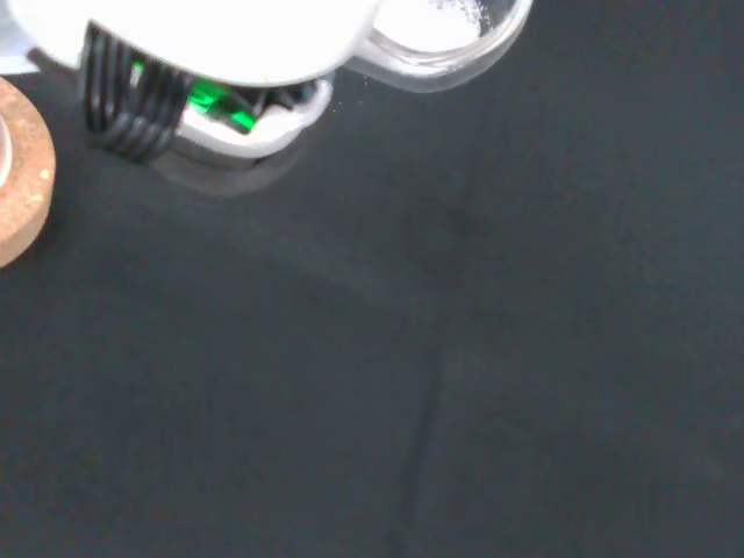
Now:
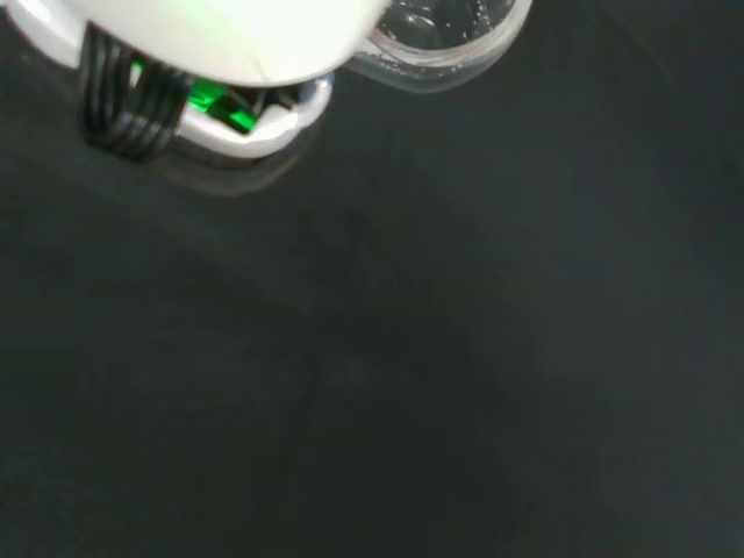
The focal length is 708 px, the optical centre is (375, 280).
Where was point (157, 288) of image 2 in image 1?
[271, 310]
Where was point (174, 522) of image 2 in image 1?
[315, 533]
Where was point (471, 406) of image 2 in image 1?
[611, 392]
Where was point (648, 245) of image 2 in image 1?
out of view
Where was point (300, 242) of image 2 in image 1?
[405, 246]
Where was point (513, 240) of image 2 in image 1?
[636, 211]
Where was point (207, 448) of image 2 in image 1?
[338, 458]
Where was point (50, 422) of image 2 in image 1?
[189, 446]
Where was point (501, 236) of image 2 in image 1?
[622, 210]
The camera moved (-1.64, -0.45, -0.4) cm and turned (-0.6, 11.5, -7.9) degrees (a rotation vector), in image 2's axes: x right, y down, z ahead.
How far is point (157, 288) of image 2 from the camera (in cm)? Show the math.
Same point in image 1: (271, 310)
Lens distortion: small
Without the rotation = (271, 310) rotated by (0.6, -11.5, 7.9) degrees = (117, 278)
Parallax in x = 117 - 157 = -40 px
Pixels from centre = 117 - 375 = -258 px
Depth = (focal length × move right - pixels from centre × move ahead) / parallax = (708 × (-1.64) - (-258) × (-0.4)) / (-40) = (-1161.12 - 103.2) / (-40) = -1264.32 / (-40) = 31.6 cm
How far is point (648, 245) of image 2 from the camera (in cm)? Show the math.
Same point in image 1: out of view, so can't triangulate
Estimated depth ≈ 59.6 cm
